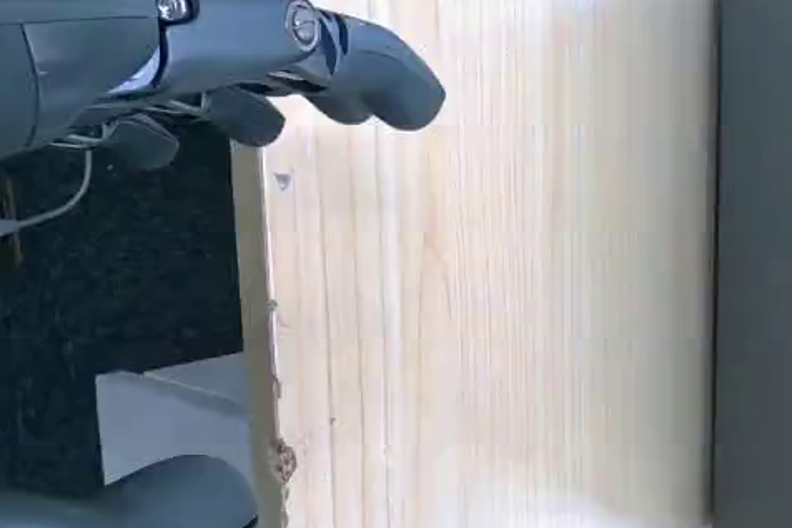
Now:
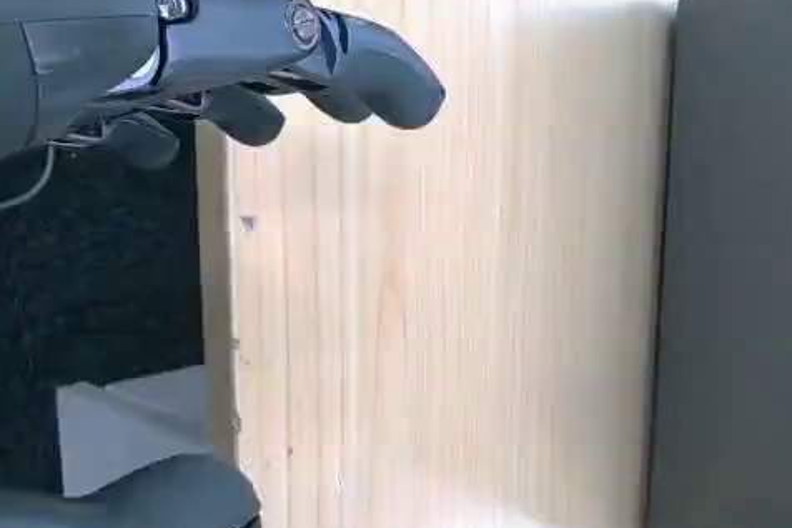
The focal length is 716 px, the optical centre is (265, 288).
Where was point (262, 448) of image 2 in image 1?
[303, 417]
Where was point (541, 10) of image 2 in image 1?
out of view
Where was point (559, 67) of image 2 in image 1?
[599, 36]
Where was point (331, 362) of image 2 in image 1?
[373, 330]
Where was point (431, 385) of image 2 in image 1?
[477, 359]
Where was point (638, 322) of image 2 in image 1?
[691, 301]
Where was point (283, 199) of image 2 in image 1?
[319, 162]
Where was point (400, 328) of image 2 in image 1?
[442, 299]
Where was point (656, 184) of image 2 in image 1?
[704, 158]
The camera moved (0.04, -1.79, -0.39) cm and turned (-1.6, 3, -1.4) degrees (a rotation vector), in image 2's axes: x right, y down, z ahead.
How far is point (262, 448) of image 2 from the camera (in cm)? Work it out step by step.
Same point in image 1: (303, 417)
Lens distortion: small
Corrected for the turn = (303, 417) rotated by (1.6, -3, 1.4) degrees = (262, 397)
Parallax in y = 397 − 448 = -51 px
Pixels from centre = 397 − 288 = 109 px
Depth = (focal length × move down − pixels from centre × move ahead) ÷ parallax = (716 × (-1.79) − 109 × (-0.39)) ÷ (-51) = (-1281.64 − (-42.51)) ÷ (-51) = -1239.13 ÷ (-51) = 24.3 cm
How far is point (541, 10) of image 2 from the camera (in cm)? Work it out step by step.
Same point in image 1: out of view, so can't triangulate
Depth ≈ 32.9 cm
